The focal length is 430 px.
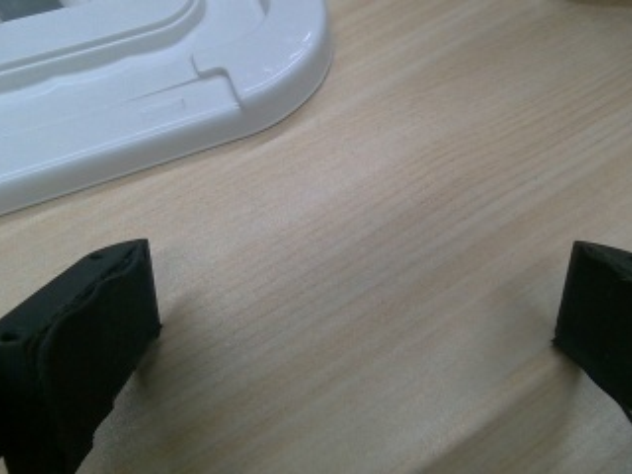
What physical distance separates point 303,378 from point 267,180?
0.052 metres

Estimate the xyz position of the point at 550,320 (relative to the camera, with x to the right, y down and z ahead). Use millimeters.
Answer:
(54, 19, 98)

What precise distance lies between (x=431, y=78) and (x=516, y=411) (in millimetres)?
96

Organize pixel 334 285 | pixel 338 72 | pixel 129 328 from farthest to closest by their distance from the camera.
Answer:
pixel 338 72, pixel 334 285, pixel 129 328

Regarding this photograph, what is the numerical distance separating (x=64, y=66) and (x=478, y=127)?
0.120 meters

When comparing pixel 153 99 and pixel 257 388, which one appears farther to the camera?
pixel 153 99

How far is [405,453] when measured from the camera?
8.6cm

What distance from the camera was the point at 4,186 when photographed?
0.106m

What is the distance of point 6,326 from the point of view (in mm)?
57

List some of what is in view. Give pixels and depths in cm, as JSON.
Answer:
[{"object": "white lid", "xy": [99, 101], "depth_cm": 11.7}]

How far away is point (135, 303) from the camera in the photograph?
0.077 m

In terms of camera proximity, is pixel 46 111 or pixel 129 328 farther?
pixel 46 111

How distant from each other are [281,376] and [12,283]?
69 millimetres

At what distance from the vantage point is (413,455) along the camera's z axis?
8.6cm

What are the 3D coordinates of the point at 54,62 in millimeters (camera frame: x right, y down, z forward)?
(-74, -50, 120)

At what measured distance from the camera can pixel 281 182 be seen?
115mm

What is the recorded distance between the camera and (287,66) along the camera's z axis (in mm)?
117

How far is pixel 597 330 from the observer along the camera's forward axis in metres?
0.075
